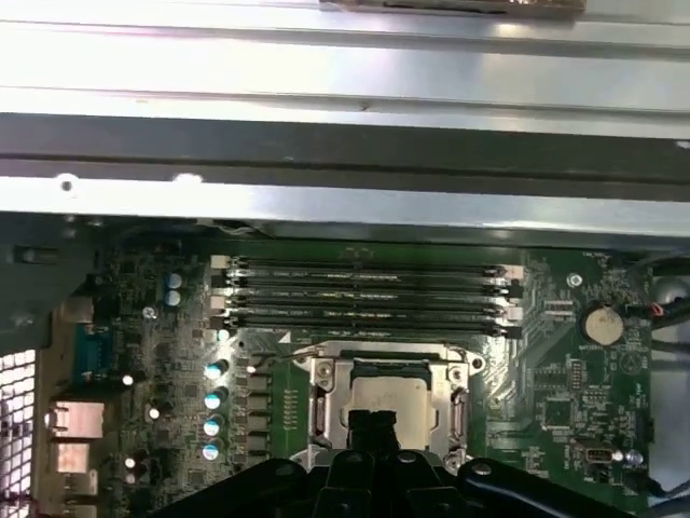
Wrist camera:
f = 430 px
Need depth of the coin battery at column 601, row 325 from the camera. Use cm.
22.4 centimeters
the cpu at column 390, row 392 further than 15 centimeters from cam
Yep
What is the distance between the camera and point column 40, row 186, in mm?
81 millimeters
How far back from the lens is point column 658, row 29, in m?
0.255 meters
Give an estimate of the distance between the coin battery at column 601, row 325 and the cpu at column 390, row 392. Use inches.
4.6 inches
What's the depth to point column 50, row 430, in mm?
197 millimeters
